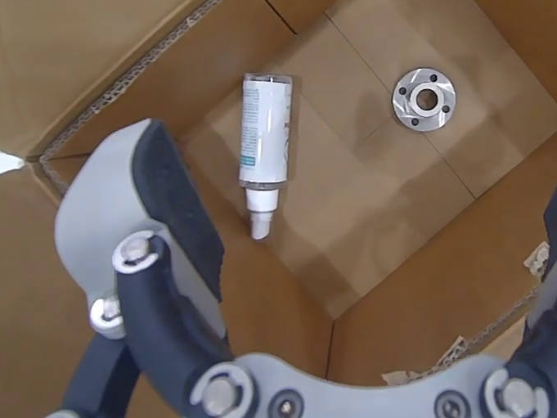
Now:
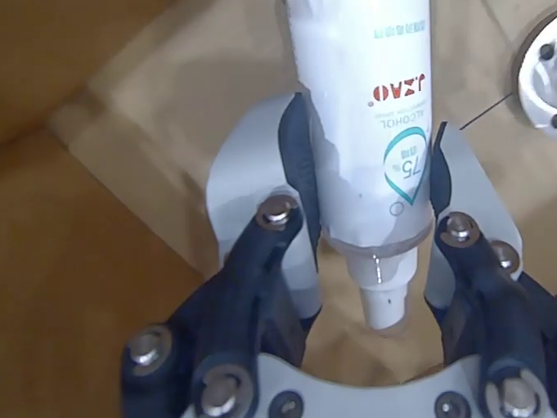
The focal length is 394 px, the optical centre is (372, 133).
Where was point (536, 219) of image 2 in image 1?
[423, 180]
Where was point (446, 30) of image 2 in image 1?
[358, 84]
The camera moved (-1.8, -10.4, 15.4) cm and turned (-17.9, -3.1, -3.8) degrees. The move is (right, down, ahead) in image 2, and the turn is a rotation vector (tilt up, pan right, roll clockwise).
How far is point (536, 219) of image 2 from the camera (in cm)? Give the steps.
Match in image 1: (423, 180)
Lens distortion: small
With the camera's turn undone = (423, 180) rotated by (17.9, 3.1, 3.8) degrees = (447, 60)
Disparity in y = 60 - 219 = -159 px
Pixels from centre = 60 - 133 = -73 px
Depth = (focal length × move down - pixels from centre × move ahead) / disparity = (394 × (-10.4) - (-73) × 15.4) / (-159) = (-4097.6 - (-1124.2)) / (-159) = -2973.4 / (-159) = 18.7 cm
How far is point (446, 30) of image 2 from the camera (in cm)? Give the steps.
Match in image 1: (358, 84)
Lens distortion: small
With the camera's turn undone = (358, 84) rotated by (17.9, 3.1, 3.8) degrees = (387, -51)
Disparity in y = -51 - 30 = -81 px
Pixels from centre = -51 - 133 = -184 px
Depth = (focal length × move down - pixels from centre × move ahead) / disparity = (394 × (-10.4) - (-184) × 15.4) / (-81) = (-4097.6 - (-2833.6)) / (-81) = -1264 / (-81) = 15.6 cm
